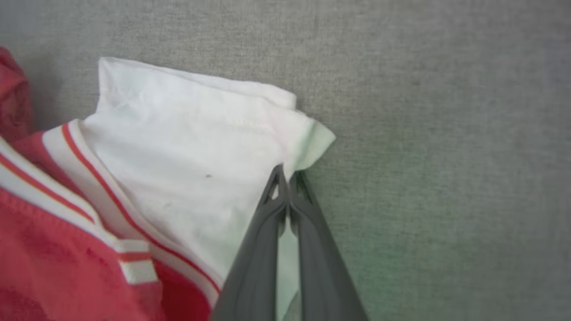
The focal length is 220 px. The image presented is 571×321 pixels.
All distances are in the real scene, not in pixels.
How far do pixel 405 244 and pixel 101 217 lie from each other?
14.2 cm

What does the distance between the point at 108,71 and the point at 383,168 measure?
0.145 metres

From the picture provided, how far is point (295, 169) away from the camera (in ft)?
0.316

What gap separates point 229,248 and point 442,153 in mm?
105

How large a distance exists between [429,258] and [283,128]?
0.089 meters

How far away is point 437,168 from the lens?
3.72 inches

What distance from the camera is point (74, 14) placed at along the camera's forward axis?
0.124 m

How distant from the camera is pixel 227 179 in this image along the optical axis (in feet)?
0.351

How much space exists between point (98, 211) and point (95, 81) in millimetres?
74

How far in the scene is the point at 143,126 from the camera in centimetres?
11.1

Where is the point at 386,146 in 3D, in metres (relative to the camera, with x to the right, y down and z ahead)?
(0.046, -0.005, 0.097)

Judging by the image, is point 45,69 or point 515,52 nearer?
point 515,52

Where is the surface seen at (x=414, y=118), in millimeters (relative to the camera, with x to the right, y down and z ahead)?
(58, -17, 95)

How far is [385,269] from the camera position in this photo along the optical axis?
100 mm

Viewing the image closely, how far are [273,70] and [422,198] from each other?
0.090 meters

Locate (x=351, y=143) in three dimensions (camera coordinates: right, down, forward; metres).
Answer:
(0.031, -0.006, 0.099)

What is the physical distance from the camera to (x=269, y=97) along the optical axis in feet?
0.332

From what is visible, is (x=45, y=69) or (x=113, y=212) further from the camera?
(x=45, y=69)

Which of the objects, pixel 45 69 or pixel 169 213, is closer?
pixel 169 213

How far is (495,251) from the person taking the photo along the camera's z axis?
9.2 cm

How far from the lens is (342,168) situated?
0.100m
